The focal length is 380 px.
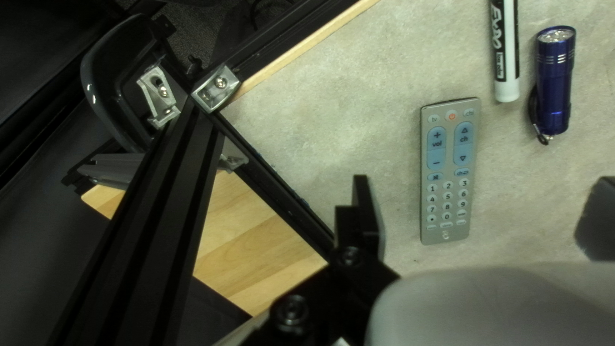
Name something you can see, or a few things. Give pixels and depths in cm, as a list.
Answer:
- marker [506,41]: 27.3 cm
- blue flashlight [554,81]: 28.9 cm
- remote [449,171]: 33.1 cm

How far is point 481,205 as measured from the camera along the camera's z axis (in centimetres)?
39.1

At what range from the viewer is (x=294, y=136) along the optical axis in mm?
327

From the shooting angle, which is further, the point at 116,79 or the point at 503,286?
the point at 116,79

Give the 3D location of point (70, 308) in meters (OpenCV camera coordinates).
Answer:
(-0.086, 0.050, 0.142)

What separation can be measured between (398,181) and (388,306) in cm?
29.9

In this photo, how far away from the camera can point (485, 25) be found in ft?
0.926

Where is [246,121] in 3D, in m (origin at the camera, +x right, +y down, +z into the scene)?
(-0.050, -0.042, 0.315)

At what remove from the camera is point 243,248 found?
1.325ft

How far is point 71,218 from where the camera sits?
63.6 cm

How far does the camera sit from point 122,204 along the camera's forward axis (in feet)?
0.626

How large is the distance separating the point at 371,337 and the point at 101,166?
1.021ft

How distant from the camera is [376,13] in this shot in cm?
27.2

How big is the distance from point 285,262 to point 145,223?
0.256 metres

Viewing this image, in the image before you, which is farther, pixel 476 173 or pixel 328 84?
pixel 476 173

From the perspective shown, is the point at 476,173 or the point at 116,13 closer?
the point at 476,173

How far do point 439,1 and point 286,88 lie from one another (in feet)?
0.419

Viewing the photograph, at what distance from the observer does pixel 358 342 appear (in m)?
0.105
